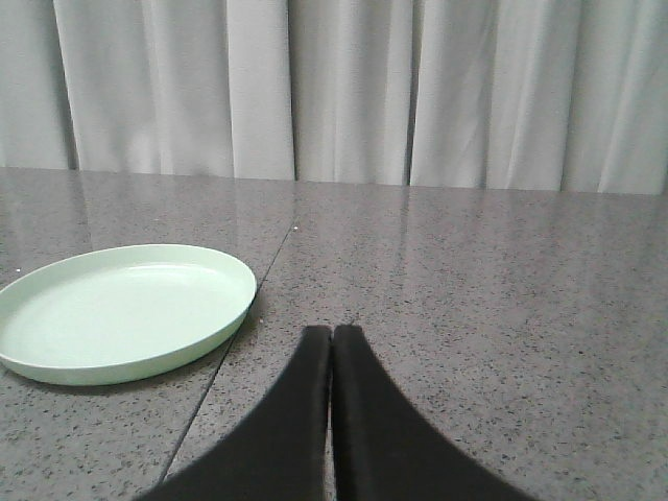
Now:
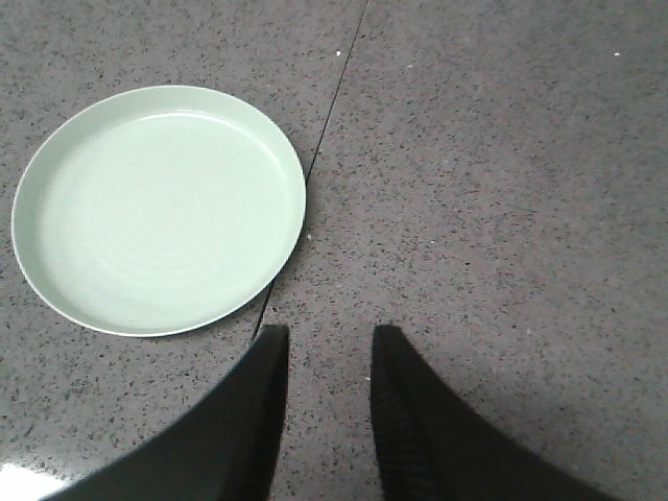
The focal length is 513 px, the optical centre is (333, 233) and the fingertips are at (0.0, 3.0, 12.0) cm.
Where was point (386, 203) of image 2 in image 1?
[327, 298]
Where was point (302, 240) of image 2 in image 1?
[255, 322]
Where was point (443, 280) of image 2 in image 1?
[386, 333]
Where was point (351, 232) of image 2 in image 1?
[299, 315]
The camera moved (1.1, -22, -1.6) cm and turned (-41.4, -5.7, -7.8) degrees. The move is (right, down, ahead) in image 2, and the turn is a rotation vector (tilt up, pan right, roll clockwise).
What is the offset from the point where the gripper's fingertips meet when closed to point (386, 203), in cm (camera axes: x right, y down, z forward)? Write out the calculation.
In image 1: (327, 298)
Lens distortion: small
With the camera's turn undone = (327, 298) rotated by (41.4, 5.7, 7.8) degrees = (404, -112)
Parallax in y = -112 - 203 = -315 px
Pixels from centre = -112 - 233 = -345 px
Depth = (focal length * move down - pixels from centre * move ahead) / parallax = (513 * (-22) - (-345) * (-1.6)) / (-315) = (-11286 - 552) / (-315) = -11838 / (-315) = 37.6 cm
Right of the camera = (x - centre x) * depth / focal length = (386 - 333) * 37.6 / 513 = 3.9 cm
Down from the camera = (y - centre y) * depth / focal length = (203 - 233) * 37.6 / 513 = -2.2 cm
From the fingertips = (right, down, depth) - fingertips = (3.9, -2.2, 37.6) - (0.0, 3.0, 12.0) = (3.9, -5.2, 25.6) cm
Would the fingertips close on that exact spot? no
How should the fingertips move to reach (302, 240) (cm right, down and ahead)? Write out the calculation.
In image 1: (255, 322)
Lens distortion: small
With the camera's turn undone = (255, 322) rotated by (41.4, 5.7, 7.8) degrees = (316, -90)
Parallax in y = -90 - 240 = -330 px
Pixels from centre = -90 - 233 = -323 px
Depth = (focal length * move down - pixels from centre * move ahead) / parallax = (513 * (-22) - (-323) * (-1.6)) / (-330) = (-11286 - 516.8) / (-330) = -11802.8 / (-330) = 35.8 cm
Right of the camera = (x - centre x) * depth / focal length = (302 - 333) * 35.8 / 513 = -2.2 cm
Down from the camera = (y - centre y) * depth / focal length = (240 - 233) * 35.8 / 513 = 0.5 cm
From the fingertips = (right, down, depth) - fingertips = (-2.2, 0.5, 35.8) - (0.0, 3.0, 12.0) = (-2.2, -2.5, 23.8) cm
Would the fingertips close on that exact spot? no
